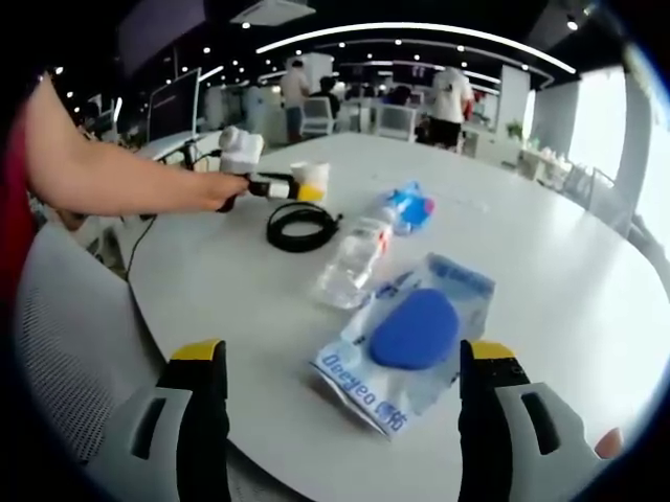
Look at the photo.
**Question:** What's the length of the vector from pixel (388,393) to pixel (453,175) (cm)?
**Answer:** I get 67.0 centimetres.

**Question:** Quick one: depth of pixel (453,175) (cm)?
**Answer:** Close to 62.0 centimetres.

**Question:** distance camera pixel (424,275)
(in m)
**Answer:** It's 0.261 metres away.

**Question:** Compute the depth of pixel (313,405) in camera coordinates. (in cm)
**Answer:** 15.3 centimetres.

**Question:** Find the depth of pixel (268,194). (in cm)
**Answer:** I'd say 33.0 centimetres.

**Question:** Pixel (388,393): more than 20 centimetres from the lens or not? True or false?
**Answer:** False.

